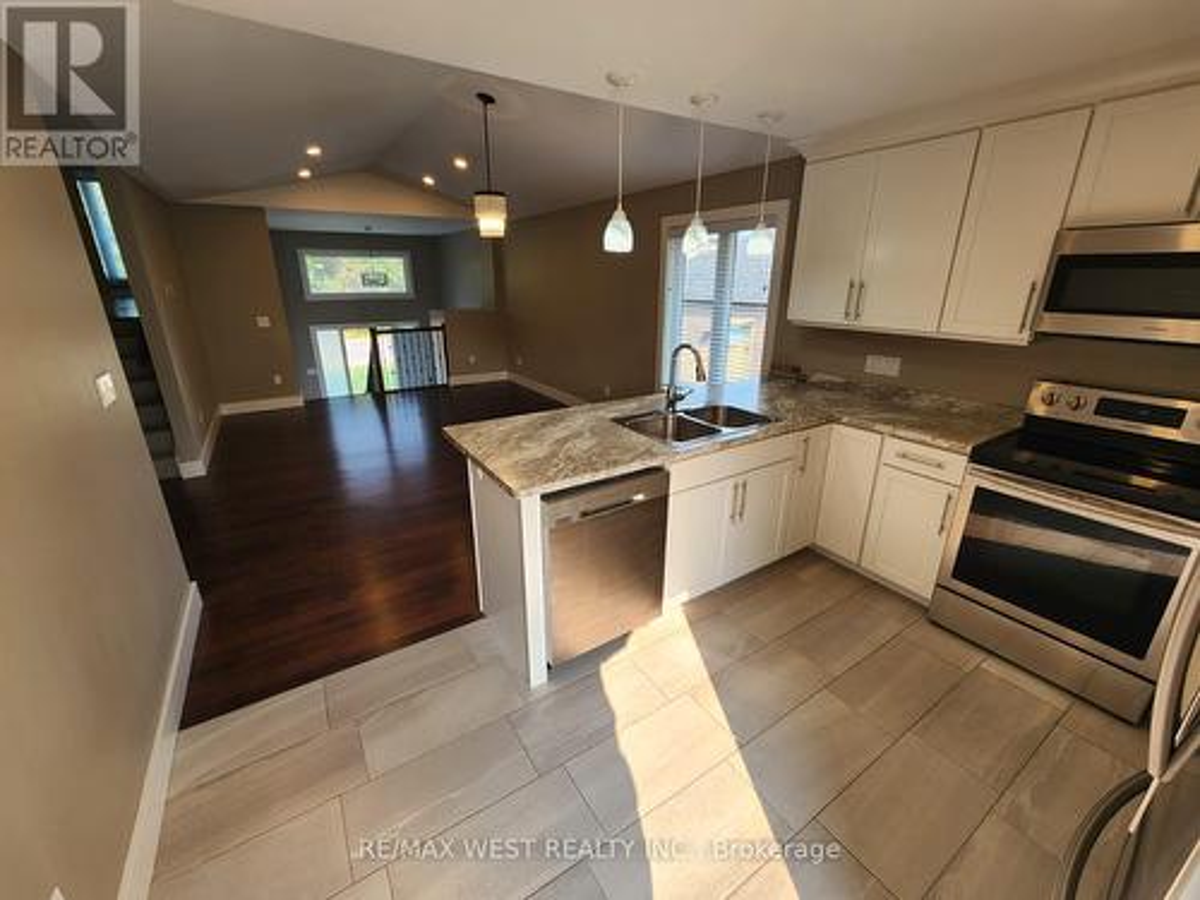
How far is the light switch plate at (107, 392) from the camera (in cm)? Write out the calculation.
Edges: (101, 374), (111, 406)
Physical span ≈ 12.3 cm
Span in the image = √((111 - 101)² + (406 - 374)²) = 34 px
Focal length ≈ 490 px
Depth = focal length · physical span / span in the image = 490 · 12.3 / 34 = 177.3 cm
